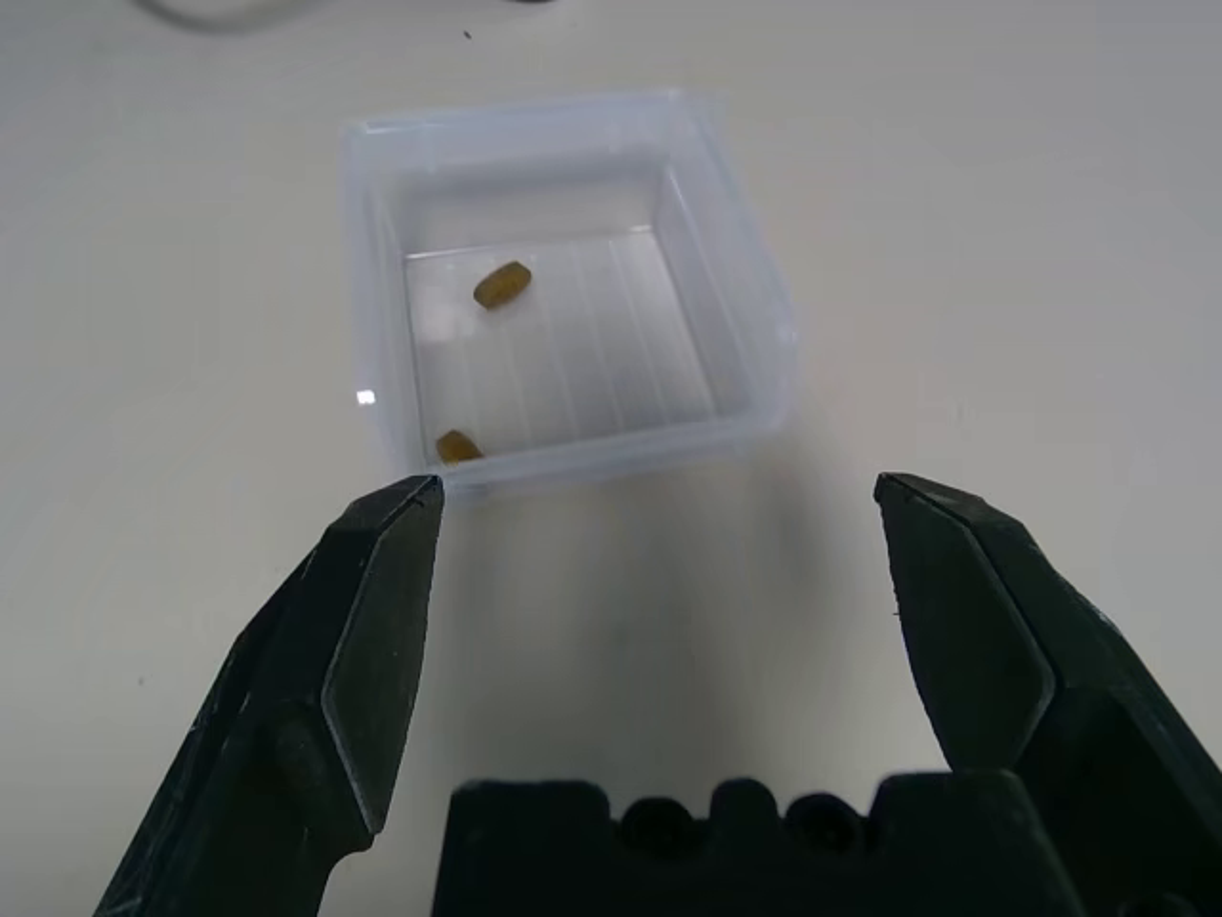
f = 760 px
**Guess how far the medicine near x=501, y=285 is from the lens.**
21.1 centimetres

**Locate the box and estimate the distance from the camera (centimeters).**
x=755, y=287, 21.4 centimetres

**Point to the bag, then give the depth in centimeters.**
I can't see the bag here.

